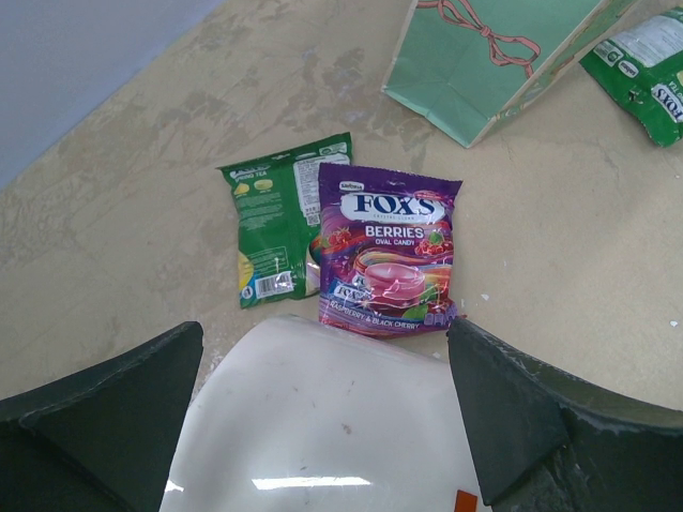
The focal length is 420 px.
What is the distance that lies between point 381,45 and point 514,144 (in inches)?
7.46

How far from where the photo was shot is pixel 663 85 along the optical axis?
39.5 centimetres

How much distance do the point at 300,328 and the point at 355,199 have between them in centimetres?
20.1

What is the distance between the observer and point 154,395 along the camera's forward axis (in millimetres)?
111

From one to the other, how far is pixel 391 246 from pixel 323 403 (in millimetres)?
225

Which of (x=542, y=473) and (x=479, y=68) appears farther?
(x=479, y=68)

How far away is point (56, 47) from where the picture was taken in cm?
44.3

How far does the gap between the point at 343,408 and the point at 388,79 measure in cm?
35.1

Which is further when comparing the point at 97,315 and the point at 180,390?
the point at 97,315

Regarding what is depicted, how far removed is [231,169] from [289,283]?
13.9 cm

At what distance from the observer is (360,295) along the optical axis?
360 millimetres

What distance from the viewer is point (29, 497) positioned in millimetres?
68

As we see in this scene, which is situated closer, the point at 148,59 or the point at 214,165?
the point at 214,165

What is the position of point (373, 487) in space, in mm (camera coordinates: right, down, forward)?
(11, 81, 144)

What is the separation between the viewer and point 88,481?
8.3 centimetres

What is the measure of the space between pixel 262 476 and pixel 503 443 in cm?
8.9

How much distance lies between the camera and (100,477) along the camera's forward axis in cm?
8.7

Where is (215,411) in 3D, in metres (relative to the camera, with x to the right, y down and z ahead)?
(-0.049, 0.060, 0.161)

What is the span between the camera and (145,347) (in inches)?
4.58

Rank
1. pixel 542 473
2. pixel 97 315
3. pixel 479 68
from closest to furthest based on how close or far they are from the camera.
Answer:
pixel 542 473
pixel 479 68
pixel 97 315

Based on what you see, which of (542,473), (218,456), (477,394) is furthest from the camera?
(218,456)

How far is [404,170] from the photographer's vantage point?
432 mm

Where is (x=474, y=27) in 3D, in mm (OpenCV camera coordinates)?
(102, -176, 317)
